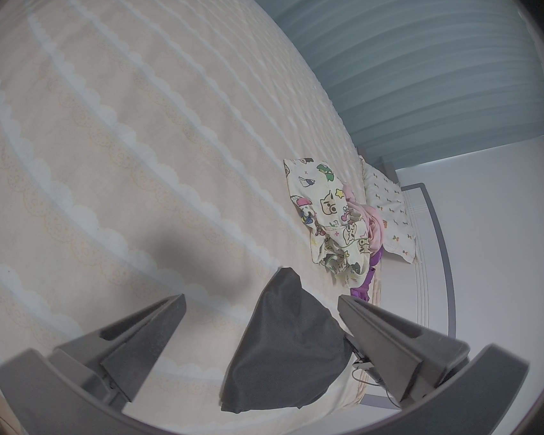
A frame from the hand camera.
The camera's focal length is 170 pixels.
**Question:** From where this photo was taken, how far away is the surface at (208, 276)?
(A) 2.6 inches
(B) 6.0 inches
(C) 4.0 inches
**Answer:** (B)

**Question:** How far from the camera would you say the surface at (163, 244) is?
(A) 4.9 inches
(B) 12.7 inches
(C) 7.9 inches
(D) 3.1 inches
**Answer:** (A)

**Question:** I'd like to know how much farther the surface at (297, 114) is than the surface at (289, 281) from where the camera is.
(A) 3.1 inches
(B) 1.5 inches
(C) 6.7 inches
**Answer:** (C)

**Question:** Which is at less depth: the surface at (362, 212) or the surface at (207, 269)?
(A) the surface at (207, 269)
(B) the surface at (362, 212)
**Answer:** (A)

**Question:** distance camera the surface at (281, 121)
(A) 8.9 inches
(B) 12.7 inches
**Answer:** (B)

